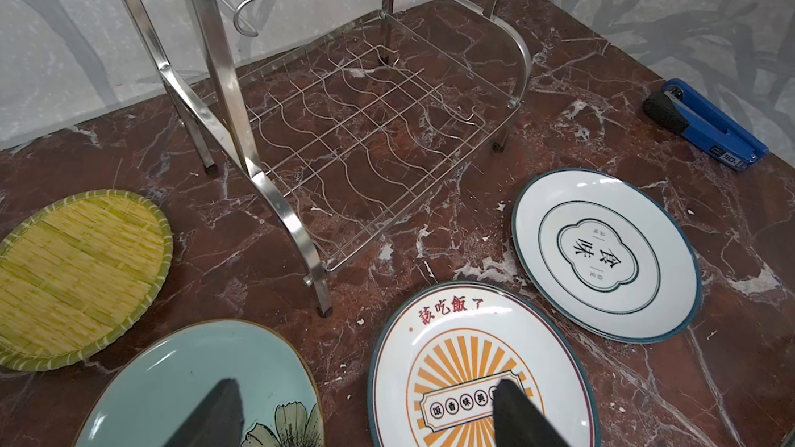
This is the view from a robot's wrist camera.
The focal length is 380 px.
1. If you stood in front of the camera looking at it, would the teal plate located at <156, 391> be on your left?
No
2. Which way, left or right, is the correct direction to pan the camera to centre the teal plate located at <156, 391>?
Left
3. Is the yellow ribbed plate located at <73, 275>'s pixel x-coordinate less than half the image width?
Yes
